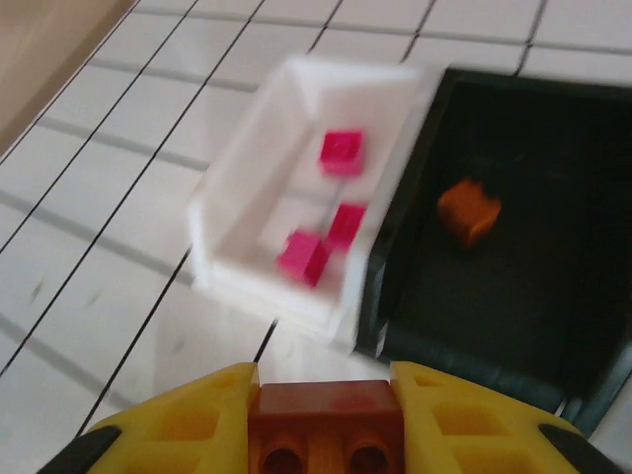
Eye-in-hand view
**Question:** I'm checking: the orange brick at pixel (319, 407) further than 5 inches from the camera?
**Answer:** no

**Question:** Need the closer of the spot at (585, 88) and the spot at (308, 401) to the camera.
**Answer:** the spot at (308, 401)

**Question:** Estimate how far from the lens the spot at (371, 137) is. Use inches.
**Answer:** 12.6 inches

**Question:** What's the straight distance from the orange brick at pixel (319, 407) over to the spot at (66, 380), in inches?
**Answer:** 12.0 inches

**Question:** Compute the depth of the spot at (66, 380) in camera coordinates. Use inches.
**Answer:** 11.8 inches

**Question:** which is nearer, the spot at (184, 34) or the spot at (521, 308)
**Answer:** the spot at (521, 308)

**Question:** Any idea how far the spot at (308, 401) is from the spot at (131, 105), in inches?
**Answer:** 17.7 inches

